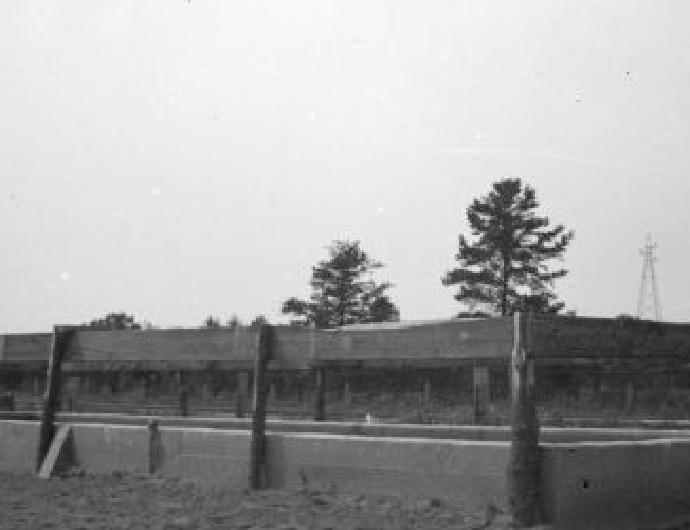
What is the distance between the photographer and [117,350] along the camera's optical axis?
1083 cm

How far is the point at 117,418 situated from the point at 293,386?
74.2 ft

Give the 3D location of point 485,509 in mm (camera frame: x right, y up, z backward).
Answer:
(956, -1660, -7496)

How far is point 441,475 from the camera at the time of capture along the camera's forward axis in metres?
7.88

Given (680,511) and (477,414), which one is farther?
(477,414)

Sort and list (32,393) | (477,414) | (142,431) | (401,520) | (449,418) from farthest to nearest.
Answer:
(32,393), (449,418), (477,414), (142,431), (401,520)

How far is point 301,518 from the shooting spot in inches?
301

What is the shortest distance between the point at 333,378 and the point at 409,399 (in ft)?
15.9

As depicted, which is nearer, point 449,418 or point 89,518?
point 89,518

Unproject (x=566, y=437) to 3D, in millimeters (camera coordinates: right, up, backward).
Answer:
(2182, -1703, -10854)

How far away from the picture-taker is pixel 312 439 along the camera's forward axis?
891 centimetres

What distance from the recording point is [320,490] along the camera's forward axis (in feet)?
28.1

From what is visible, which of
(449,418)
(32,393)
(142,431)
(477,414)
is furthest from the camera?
(32,393)

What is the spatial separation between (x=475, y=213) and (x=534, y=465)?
35611 mm

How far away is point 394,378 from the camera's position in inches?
1351

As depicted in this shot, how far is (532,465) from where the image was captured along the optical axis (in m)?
7.27

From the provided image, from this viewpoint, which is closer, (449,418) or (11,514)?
(11,514)

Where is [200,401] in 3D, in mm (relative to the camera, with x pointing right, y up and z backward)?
(-4577, -4325, -35325)

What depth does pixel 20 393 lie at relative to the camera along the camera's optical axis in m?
39.4

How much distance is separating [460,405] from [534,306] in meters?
14.8

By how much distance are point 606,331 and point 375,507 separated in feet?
6.74

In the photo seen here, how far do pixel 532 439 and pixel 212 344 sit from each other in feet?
12.0

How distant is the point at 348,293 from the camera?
45.0 meters
